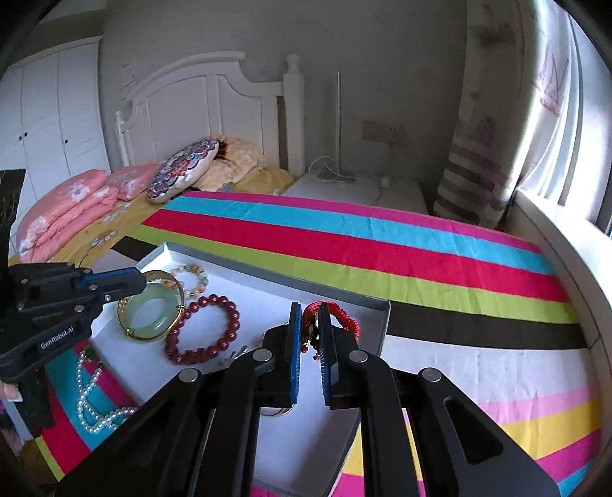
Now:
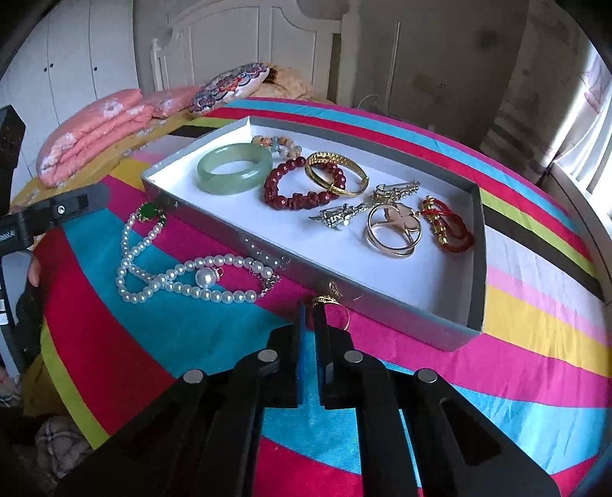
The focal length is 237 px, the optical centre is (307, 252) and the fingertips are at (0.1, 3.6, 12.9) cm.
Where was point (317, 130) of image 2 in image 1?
[223, 257]
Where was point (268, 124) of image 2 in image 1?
[182, 251]
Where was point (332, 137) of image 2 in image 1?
[236, 264]
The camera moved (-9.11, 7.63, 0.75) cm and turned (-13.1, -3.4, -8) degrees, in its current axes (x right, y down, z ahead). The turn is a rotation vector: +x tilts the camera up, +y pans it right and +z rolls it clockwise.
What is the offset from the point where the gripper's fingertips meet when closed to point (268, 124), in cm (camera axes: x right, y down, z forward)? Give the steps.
Same point in image 1: (182, 251)
Lens distortion: too large to triangulate
Depth ≈ 26.8 cm
Right of the camera ≈ -5.0 cm
Down from the camera ≈ -16.4 cm
From the fingertips = (right, down, depth) − fingertips = (-5.0, -16.4, 26.8) − (0.1, 3.6, 12.9) = (-5.1, -20.0, 13.9) cm
Between the fingers? no
